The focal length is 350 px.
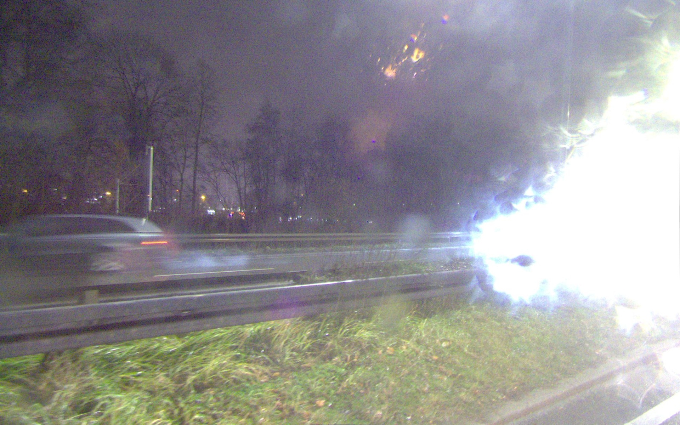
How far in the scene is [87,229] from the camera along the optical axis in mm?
8477

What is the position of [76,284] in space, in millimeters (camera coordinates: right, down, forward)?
(-6279, 1566, 8223)

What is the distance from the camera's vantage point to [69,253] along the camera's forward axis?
8213 mm

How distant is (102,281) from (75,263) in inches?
27.2

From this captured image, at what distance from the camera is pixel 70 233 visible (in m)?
8.32

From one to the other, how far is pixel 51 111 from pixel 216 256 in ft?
52.5

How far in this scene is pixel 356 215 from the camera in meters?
23.4

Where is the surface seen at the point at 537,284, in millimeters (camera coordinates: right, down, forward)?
(3247, 1114, 5803)

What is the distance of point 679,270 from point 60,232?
14.9 m

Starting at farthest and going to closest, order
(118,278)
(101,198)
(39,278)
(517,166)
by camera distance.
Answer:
(517,166) > (101,198) > (118,278) > (39,278)

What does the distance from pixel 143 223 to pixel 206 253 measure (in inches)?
141

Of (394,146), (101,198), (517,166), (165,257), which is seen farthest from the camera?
(394,146)

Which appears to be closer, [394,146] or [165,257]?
[165,257]

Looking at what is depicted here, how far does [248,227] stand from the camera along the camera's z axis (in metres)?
17.1

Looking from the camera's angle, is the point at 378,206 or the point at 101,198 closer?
the point at 101,198

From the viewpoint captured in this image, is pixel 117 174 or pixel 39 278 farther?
pixel 117 174

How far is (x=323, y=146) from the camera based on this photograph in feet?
127

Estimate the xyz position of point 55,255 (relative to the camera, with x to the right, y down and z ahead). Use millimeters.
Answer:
(-6654, 900, 8082)

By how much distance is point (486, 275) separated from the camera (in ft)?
16.0

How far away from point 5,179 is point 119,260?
13.6 metres

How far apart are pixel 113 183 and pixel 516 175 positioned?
38.4 meters

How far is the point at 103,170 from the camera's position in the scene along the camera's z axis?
47.0 feet

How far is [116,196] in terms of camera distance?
12125 mm
